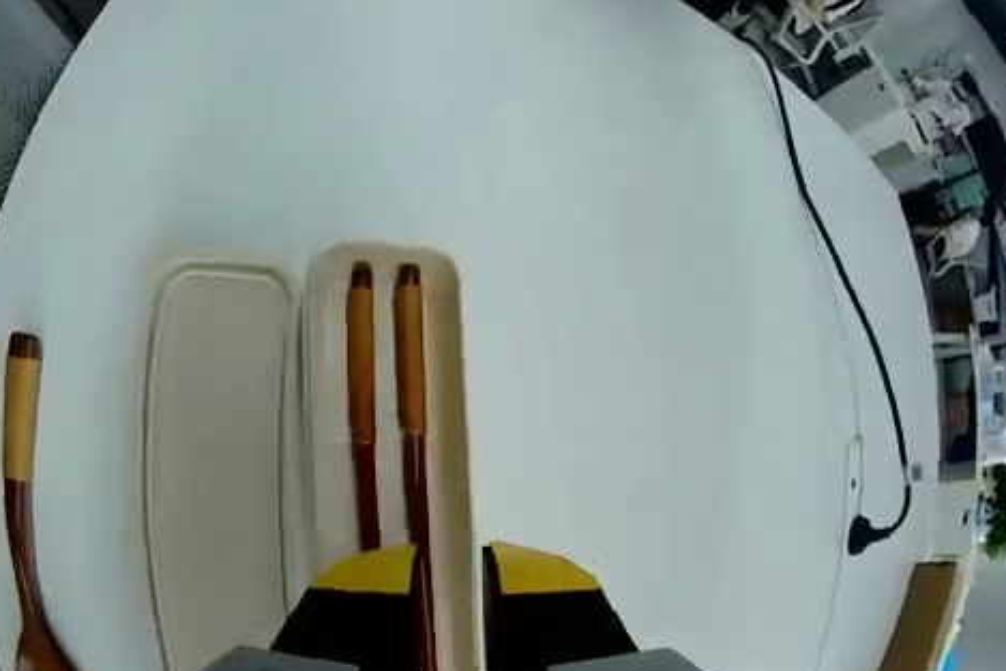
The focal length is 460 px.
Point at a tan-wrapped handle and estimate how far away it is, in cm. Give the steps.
Position in the image: (408, 305)
Endpoints: (408, 264), (413, 431)
Size in the image = sqrt((413 - 408)^2 + (431 - 264)^2) = 167 px
Actual size: about 6.0 cm
Distance from the camera = focal length * actual size / size in the image = 460 * 6.0 / 167 = 16.5 cm
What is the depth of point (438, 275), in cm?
16.0
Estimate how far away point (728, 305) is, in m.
0.235
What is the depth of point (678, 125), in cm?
25.9
